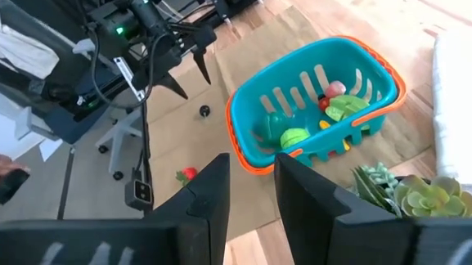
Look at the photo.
Is the gripper positioned left of the red toy strawberry at (187, 172)?

no

Up or down: where is the red toy strawberry at (187, 172) in the image relative to the basket at (334, 59)?

down

From the camera's view, compared with the red toy strawberry at (187, 172), is the basket at (334, 59) right or left?

right

Would the gripper fingertips overshoot the red toy strawberry at (187, 172) given a forward move of 8 in?

no

